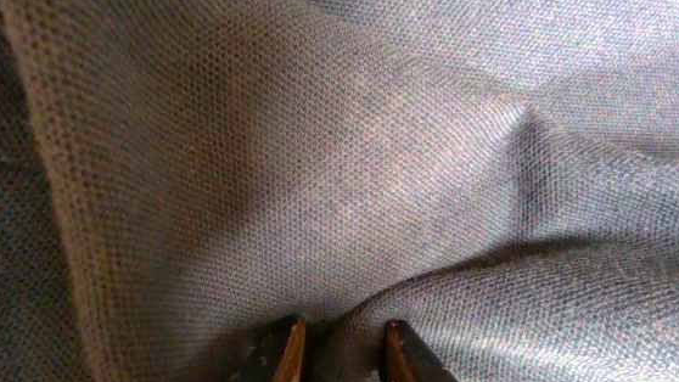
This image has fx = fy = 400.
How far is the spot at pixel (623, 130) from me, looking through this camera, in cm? Approx. 10.6 centimetres.
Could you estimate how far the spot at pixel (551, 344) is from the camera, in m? Approx. 0.089 metres.
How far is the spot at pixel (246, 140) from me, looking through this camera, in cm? Approx. 7.3 centimetres.
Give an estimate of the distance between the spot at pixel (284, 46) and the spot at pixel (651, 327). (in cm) Approx. 10.0 centimetres.
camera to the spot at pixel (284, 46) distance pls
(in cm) Approx. 7.2 centimetres.
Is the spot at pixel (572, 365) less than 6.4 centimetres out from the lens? Nope.
